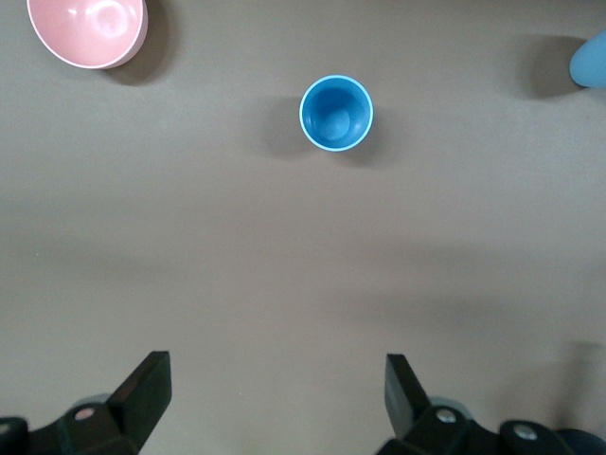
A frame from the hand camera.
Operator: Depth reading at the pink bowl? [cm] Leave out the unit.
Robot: 46.6
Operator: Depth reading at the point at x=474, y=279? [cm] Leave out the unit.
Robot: 53.2
